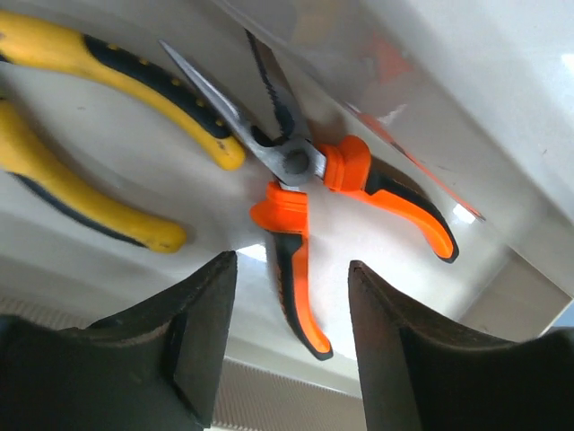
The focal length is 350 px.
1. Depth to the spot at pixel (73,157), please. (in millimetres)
119
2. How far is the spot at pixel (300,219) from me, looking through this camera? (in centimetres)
13.4
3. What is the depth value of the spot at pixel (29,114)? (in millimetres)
111
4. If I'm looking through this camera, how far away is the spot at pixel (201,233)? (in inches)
5.7
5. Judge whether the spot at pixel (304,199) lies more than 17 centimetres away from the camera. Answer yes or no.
no
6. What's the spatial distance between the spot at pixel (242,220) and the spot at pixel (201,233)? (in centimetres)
1.8
